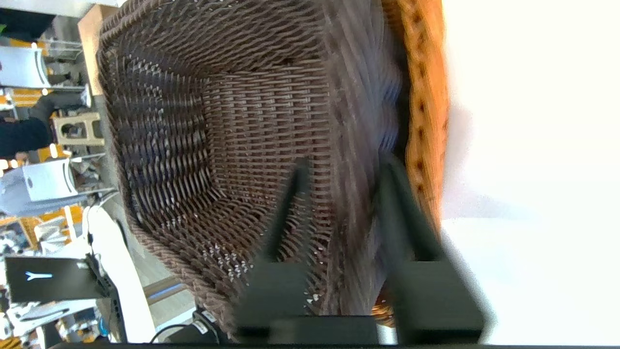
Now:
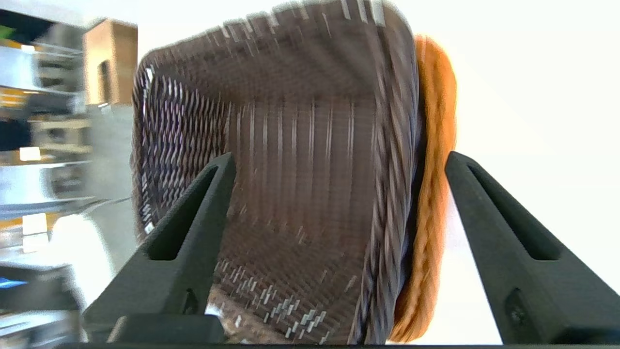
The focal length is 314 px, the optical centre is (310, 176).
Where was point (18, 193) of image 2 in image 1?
[43, 190]
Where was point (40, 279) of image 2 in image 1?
[68, 270]
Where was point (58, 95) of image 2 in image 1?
[68, 91]
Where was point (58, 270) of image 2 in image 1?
[83, 260]
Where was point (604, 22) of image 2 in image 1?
out of view
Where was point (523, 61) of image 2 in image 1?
out of view
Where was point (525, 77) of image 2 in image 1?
out of view
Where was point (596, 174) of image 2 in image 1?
out of view
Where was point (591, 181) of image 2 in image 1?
out of view
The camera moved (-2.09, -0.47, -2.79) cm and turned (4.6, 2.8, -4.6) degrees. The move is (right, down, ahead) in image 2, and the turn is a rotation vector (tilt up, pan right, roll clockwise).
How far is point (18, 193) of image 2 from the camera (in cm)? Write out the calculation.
In image 1: (43, 190)
Lens distortion: small
Corrected for the turn = (43, 190) rotated by (-4.6, -2.8, 4.6) degrees = (13, 193)
Disparity in x = 13 - 18 = -5 px, too small to triangulate
Depth by eye ≈ 306.1 cm
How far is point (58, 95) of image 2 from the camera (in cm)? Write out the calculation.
In image 1: (68, 91)
Lens distortion: small
Corrected for the turn = (68, 91) rotated by (-4.6, -2.8, 4.6) degrees = (55, 95)
Disparity in x = 55 - 58 = -3 px, too small to triangulate
Depth by eye ≈ 352.1 cm
